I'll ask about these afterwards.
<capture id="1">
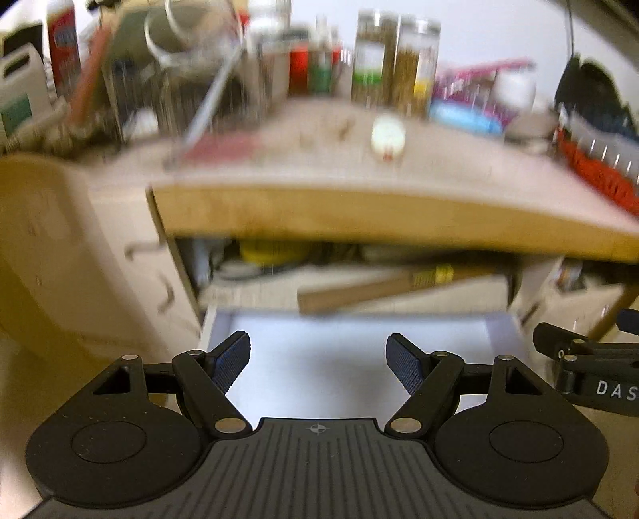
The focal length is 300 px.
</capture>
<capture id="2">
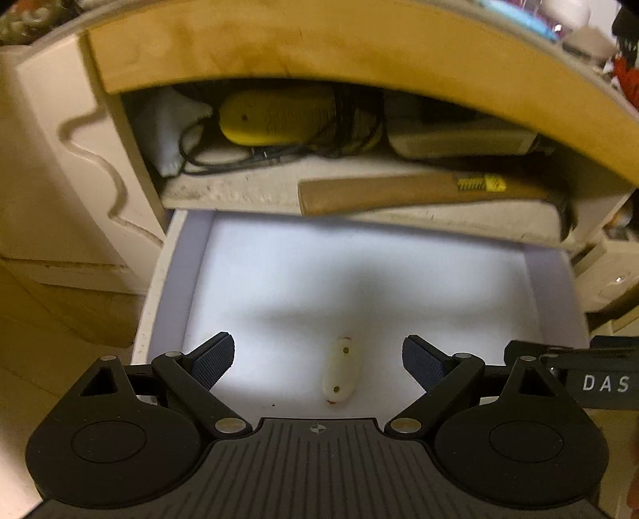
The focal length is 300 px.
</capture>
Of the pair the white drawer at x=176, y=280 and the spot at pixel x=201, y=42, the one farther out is the white drawer at x=176, y=280.
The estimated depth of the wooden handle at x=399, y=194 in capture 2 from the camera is 223 millimetres.
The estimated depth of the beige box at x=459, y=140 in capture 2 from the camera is 235 millimetres.
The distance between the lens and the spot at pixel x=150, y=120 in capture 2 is 198 millimetres.
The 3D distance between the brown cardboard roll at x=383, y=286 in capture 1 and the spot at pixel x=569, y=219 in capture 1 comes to 227 millimetres.
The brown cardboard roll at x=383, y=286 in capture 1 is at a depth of 338 millimetres.
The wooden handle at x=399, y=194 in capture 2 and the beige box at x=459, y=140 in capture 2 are 91 millimetres apart.
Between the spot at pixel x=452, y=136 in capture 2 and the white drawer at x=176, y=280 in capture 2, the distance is 276 millimetres.
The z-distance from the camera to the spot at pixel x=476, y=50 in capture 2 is 99 millimetres.
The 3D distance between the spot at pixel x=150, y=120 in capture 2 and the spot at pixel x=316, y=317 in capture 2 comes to 234 millimetres.
